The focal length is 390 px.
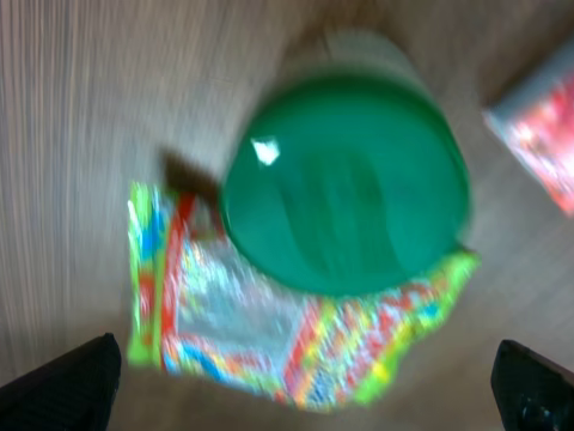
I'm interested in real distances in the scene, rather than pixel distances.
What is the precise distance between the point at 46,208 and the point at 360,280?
20.0cm

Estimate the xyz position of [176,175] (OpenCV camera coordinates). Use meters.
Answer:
(-0.057, -0.021, 0.205)

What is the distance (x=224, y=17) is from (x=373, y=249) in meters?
0.115

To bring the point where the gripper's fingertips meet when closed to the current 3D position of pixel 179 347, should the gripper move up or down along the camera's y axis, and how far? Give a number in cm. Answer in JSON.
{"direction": "down", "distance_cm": 4.4}

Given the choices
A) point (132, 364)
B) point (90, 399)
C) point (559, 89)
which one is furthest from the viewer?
point (132, 364)

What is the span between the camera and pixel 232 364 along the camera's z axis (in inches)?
9.26

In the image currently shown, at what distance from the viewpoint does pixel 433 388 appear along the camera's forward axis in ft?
0.914

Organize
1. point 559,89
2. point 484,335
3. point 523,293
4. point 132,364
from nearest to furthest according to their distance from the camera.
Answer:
point 559,89 < point 523,293 < point 484,335 < point 132,364

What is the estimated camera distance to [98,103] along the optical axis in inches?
7.39

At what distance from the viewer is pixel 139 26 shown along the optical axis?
166mm

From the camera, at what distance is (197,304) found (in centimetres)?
21.1

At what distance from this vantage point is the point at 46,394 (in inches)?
2.81

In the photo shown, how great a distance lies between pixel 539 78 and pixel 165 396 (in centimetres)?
33.9

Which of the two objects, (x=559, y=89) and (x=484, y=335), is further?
(x=484, y=335)

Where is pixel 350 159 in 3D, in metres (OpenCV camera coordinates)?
(0.016, -0.014, 0.095)

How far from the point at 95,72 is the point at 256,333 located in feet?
0.503

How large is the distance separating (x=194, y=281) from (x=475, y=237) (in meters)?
0.149

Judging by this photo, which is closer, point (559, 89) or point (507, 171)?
point (559, 89)

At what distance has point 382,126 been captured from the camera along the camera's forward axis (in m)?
0.091

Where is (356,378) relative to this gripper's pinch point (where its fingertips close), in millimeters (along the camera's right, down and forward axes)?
(39, 66, 143)

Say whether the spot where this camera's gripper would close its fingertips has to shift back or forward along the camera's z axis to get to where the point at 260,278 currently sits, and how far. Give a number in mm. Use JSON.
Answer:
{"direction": "forward", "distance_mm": 101}

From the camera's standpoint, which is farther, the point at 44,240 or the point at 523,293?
the point at 44,240

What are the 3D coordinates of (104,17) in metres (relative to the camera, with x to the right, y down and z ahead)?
(-0.077, -0.083, 0.166)

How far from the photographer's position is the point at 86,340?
298mm

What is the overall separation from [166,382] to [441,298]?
8.89 inches

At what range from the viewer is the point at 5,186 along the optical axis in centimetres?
22.4

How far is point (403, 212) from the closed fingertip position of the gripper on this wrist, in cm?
4.4
